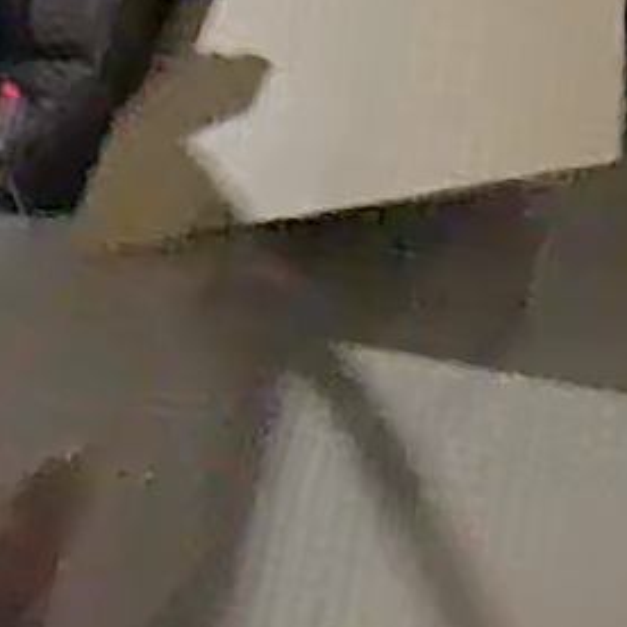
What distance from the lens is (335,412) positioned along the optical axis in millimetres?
515

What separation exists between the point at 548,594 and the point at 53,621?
156 mm

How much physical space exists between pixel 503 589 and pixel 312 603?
6.2 centimetres

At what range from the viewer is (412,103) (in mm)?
602

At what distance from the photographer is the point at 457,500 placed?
0.49 m

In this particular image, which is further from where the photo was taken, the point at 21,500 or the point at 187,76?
the point at 187,76

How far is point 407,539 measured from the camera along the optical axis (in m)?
0.48

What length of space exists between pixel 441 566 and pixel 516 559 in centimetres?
2.5

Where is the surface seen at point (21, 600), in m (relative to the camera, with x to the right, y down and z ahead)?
(-0.080, 0.079, 0.400)

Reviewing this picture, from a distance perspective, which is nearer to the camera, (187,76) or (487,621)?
(487,621)

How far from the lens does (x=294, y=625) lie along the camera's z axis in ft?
1.51

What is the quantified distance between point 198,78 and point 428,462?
0.755 ft

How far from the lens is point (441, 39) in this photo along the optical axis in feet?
2.06

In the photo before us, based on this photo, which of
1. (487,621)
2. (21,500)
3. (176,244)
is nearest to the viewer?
(21,500)

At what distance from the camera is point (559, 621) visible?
0.45 metres

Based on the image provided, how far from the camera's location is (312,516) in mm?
488

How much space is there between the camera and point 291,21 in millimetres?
658

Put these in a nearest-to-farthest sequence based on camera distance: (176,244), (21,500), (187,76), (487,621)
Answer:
(21,500), (487,621), (176,244), (187,76)

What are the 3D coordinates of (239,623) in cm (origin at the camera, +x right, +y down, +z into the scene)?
(-2.3, 9.9, 46.0)

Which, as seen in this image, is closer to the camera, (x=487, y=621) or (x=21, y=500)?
(x=21, y=500)

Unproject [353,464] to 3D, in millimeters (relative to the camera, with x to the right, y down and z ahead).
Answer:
(14, 53, 500)

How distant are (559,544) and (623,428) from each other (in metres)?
0.06

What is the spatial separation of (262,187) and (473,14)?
14.2 cm
